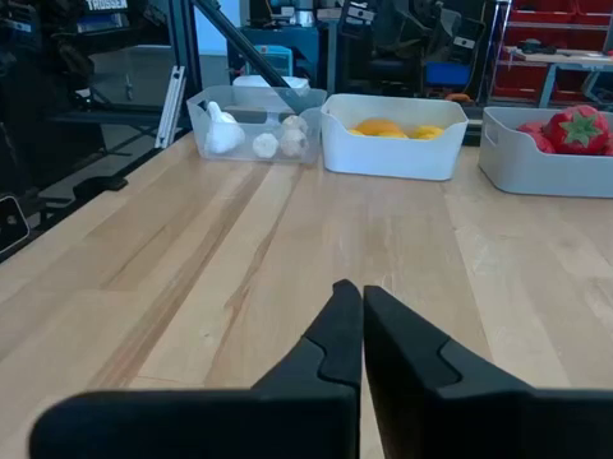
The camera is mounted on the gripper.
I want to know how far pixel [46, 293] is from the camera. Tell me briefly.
Pixel [46, 293] lies at roughly 13.4 inches from the camera.
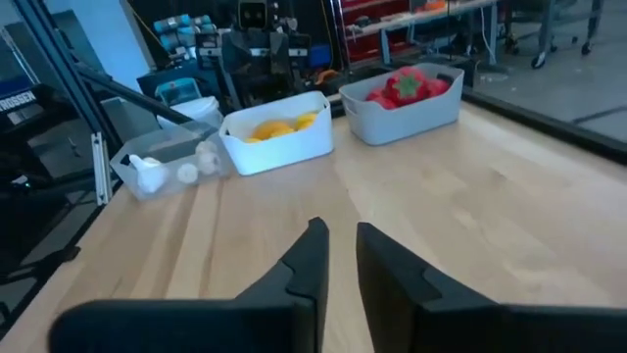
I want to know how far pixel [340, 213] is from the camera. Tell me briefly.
Pixel [340, 213] lies at roughly 15.9 inches from the camera.
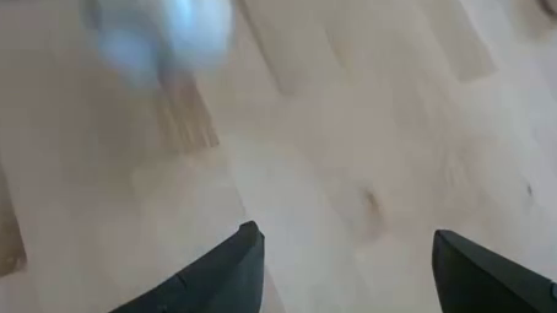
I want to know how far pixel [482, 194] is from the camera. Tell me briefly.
Pixel [482, 194] lies at roughly 9.9 inches from the camera.
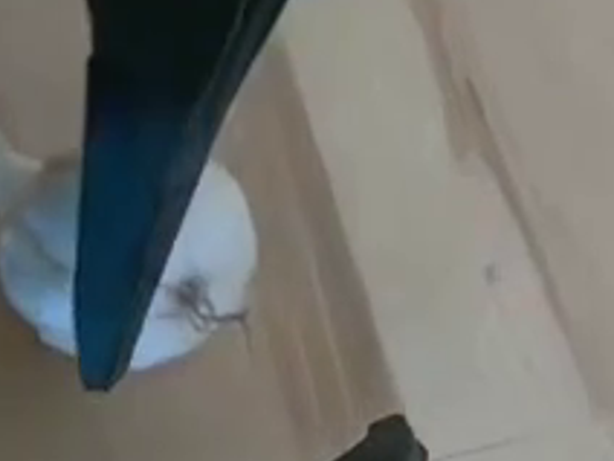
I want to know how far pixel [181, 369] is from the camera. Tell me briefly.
Pixel [181, 369] lies at roughly 8.4 inches from the camera.
